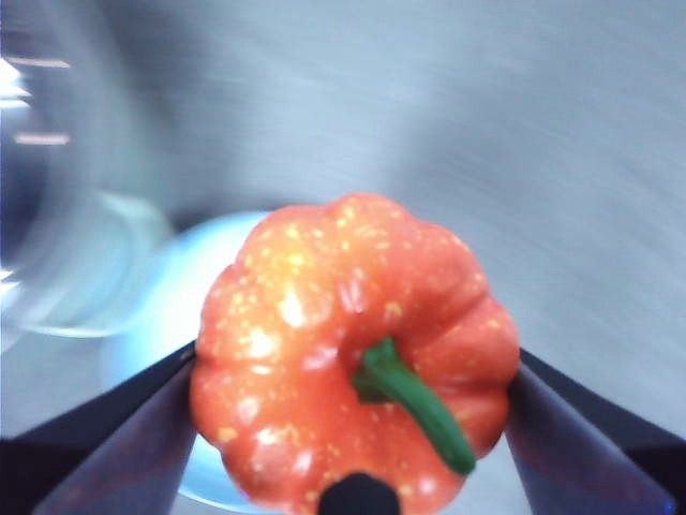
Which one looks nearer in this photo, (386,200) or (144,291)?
(386,200)

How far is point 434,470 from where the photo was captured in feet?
0.320

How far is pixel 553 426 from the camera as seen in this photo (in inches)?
4.24

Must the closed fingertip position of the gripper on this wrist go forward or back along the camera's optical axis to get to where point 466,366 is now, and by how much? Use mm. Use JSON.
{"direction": "back", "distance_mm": 30}

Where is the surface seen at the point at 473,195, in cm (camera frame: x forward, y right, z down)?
(38.9, 9.8, -4.8)

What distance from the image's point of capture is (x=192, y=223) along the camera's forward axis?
351 millimetres

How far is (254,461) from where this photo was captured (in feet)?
0.303

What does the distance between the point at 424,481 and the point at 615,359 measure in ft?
1.204

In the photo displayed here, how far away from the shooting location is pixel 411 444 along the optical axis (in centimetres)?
9.8

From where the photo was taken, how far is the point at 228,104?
0.363 metres

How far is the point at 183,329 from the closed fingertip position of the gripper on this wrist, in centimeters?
24.1

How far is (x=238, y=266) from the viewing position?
0.107m

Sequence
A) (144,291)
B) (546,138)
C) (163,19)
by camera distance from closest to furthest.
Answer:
(144,291) → (163,19) → (546,138)

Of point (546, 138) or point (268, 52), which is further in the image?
point (546, 138)

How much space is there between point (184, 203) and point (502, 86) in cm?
26.9

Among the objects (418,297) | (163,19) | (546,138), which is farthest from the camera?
(546,138)

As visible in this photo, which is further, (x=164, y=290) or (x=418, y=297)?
(x=164, y=290)

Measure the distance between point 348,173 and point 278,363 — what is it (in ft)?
0.957

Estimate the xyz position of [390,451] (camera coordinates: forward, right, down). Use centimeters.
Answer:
(9.7, 0.8, 3.9)

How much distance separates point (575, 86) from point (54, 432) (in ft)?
1.445

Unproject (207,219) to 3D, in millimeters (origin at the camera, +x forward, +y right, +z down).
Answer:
(353, -105, -27)

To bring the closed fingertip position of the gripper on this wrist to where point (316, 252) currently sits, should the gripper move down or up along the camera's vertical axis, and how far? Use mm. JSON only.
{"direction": "up", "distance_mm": 27}

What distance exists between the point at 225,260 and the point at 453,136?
204 millimetres

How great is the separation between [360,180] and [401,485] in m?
0.299

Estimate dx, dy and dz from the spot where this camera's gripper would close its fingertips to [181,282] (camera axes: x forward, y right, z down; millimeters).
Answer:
(204, -118, -7)

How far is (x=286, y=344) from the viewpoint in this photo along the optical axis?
0.312 ft

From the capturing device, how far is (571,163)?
40.4 cm
